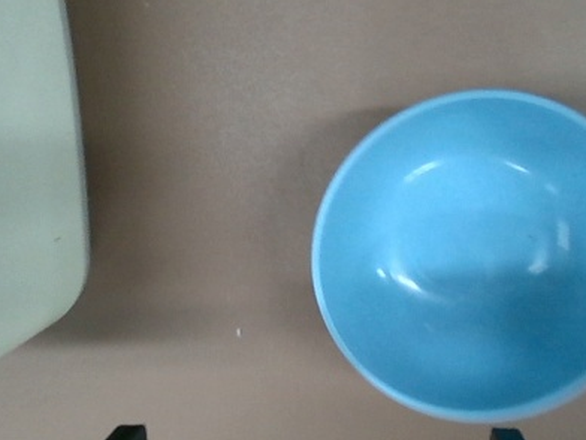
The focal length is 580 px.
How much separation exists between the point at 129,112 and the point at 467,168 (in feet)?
0.523

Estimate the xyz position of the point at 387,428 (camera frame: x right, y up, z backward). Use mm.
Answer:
(49, -108, -293)

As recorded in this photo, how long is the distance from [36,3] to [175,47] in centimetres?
5.9

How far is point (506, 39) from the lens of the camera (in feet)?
0.826

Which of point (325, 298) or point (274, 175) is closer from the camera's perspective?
point (325, 298)

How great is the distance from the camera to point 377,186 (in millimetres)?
250

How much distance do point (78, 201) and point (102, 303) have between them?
63 mm

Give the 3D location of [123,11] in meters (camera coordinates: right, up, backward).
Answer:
(-0.076, 0.095, -0.276)

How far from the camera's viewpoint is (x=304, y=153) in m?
0.275

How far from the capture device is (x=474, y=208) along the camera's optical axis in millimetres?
255

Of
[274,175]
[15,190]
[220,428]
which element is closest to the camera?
[15,190]

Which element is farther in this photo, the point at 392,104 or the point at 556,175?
the point at 392,104

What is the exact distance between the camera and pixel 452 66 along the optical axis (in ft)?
0.845

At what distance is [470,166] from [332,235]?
7.0 cm

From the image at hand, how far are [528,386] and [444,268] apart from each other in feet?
0.208

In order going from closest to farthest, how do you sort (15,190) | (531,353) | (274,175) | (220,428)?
(15,190), (531,353), (274,175), (220,428)

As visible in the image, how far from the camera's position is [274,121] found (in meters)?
0.274

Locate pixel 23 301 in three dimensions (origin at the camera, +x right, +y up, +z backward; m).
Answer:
(-0.104, -0.032, -0.234)

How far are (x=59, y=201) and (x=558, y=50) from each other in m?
0.225

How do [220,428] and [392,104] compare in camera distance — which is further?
[220,428]

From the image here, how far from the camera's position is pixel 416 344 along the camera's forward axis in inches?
10.05

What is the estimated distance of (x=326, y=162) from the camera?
0.900 feet

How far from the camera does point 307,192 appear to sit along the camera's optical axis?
0.278 meters
